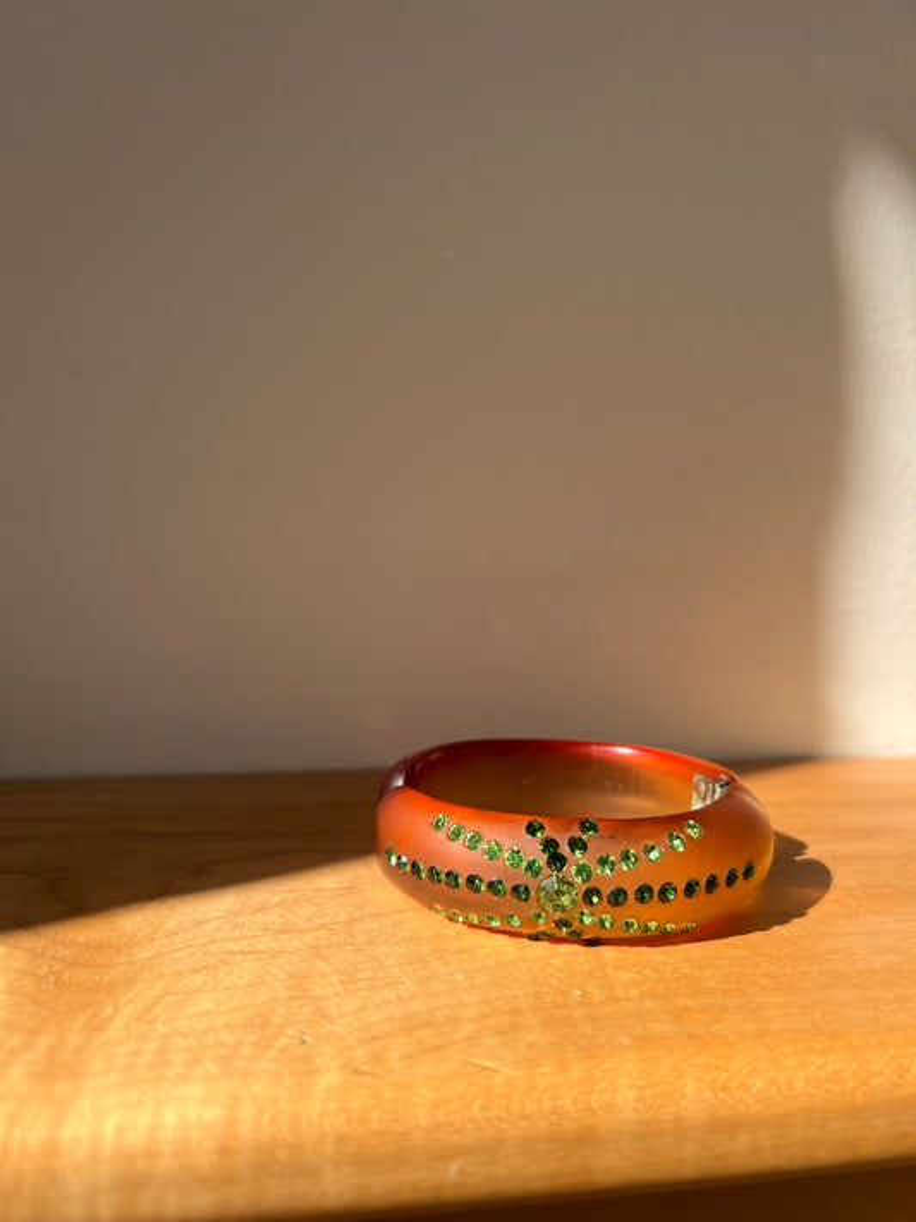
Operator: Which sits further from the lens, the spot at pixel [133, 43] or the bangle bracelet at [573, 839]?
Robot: The spot at pixel [133, 43]
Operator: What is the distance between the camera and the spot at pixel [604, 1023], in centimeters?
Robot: 24.7 cm
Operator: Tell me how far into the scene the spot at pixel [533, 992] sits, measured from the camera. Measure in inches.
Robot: 10.1 in
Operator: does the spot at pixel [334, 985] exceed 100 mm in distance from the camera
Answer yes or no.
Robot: Yes
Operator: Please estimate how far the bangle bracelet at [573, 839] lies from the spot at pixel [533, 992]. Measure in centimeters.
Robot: 2.8 cm
